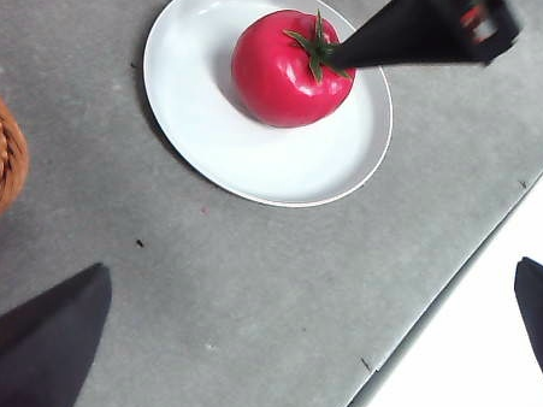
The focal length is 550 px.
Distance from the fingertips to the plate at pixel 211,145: 25.6 centimetres.
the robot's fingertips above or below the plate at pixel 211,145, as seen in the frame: Below.
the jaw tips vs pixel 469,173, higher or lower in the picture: Lower.
